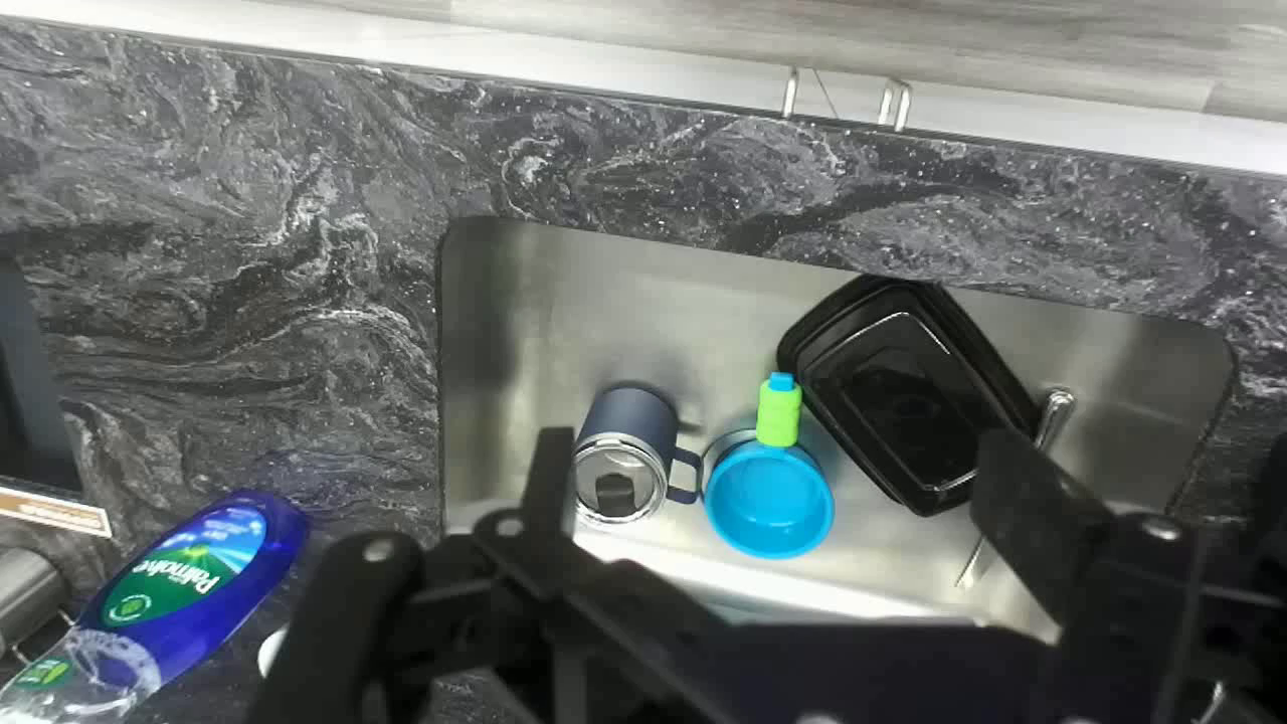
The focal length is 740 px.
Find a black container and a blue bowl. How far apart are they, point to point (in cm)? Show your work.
Black container: at (909, 385), depth ≈ 60.1 cm
Blue bowl: at (770, 506), depth ≈ 71.9 cm
Difference across the image ≈ 15.2 cm
Depth difference = 71.9 - 60.1 = 11.8 cm
Total distance = √(difference across the image² + depth difference²) = √(15.2² + 11.8²) = 19.2 cm
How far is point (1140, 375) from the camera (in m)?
0.586
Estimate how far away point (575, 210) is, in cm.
49.3
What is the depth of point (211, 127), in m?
0.508
